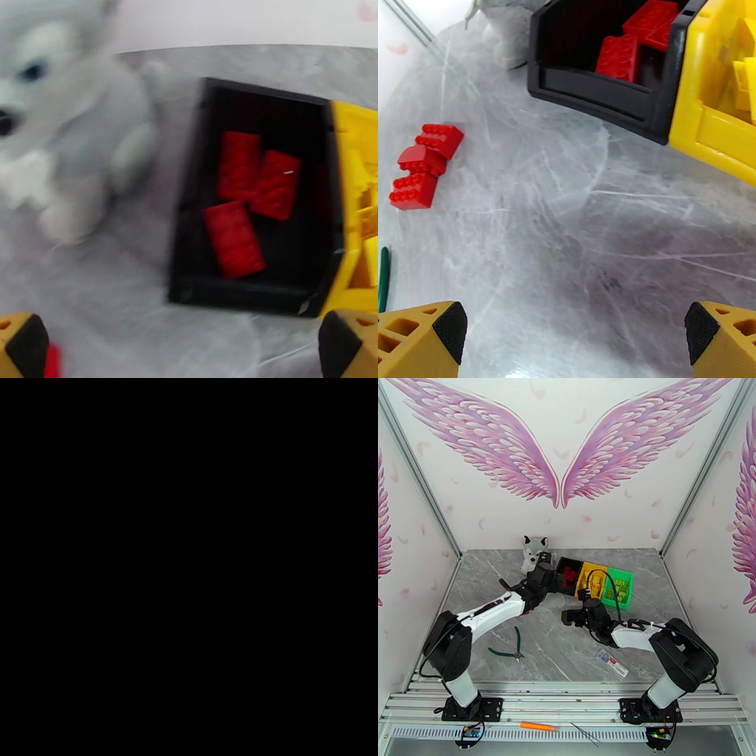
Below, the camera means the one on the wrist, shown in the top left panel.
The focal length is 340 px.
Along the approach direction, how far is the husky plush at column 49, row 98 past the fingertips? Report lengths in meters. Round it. Around 0.10 m forward.
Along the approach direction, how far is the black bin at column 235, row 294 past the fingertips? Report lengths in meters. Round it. Around 0.10 m forward.
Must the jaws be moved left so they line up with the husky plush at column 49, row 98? yep
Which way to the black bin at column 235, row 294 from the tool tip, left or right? right
